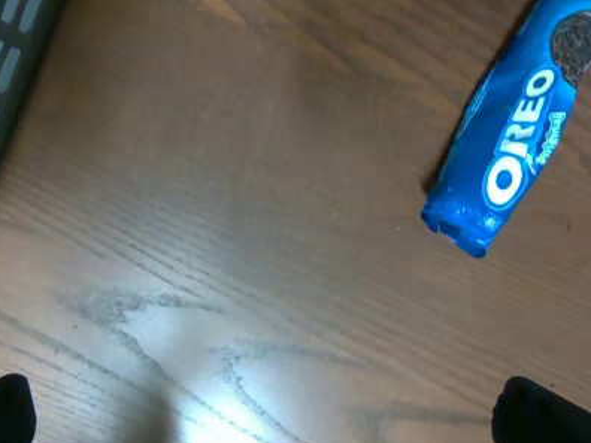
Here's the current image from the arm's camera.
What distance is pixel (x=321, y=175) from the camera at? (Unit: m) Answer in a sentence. The camera is 0.332 m from pixel (x=321, y=175).
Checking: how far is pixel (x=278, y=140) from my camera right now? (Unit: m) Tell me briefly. 0.327 m, roughly.
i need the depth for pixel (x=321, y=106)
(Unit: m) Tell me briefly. Depth: 0.326 m.
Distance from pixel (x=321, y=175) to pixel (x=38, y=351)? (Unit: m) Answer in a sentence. That's roughly 0.236 m.
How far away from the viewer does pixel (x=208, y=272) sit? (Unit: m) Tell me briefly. 0.333 m or so.
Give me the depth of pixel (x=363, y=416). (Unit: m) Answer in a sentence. Its depth is about 0.354 m.
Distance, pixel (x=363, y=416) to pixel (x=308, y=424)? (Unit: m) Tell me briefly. Best guess: 0.041 m.
